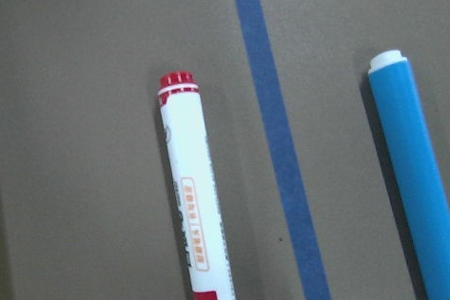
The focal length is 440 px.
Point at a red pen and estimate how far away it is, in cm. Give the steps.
Location: (201, 273)
Edges: (185, 248), (225, 241)
Apparent span = √((225 - 185)² + (248 - 241)²) = 41 px
True span ≈ 1.5 cm
Depth = focal length · true span / apparent span = 440 · 1.5 / 41 = 16.1 cm
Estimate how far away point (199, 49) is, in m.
0.177
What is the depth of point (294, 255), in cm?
17.3
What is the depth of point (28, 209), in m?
0.171
